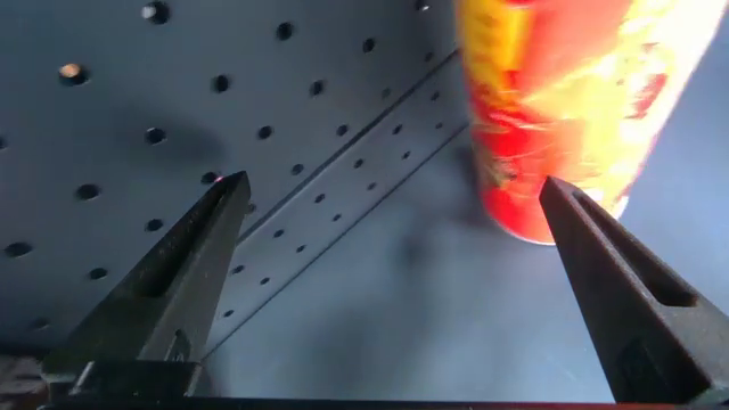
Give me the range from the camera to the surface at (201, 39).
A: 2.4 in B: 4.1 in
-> B: 4.1 in
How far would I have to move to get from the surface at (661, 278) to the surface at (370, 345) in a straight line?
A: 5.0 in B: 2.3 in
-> A: 5.0 in
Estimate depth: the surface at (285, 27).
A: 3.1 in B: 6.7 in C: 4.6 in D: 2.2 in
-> C: 4.6 in
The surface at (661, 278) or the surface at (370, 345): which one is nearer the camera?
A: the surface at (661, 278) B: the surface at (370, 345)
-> A: the surface at (661, 278)
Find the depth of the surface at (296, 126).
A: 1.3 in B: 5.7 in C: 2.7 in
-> B: 5.7 in
